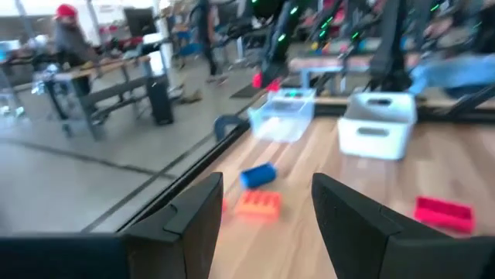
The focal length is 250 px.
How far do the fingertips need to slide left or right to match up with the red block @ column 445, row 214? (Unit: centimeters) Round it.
Right: 26 centimeters
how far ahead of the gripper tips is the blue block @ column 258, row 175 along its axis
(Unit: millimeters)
About 325 millimeters
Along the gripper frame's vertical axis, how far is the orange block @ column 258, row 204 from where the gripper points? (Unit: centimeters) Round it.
Down: 17 centimeters
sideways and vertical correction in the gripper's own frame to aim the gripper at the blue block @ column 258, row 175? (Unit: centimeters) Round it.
Right: 1 centimeter, down: 16 centimeters
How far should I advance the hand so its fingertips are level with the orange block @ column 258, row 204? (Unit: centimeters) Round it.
About 24 centimeters
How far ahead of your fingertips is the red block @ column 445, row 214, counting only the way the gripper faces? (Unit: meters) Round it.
About 0.19 meters
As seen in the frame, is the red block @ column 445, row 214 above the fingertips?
No
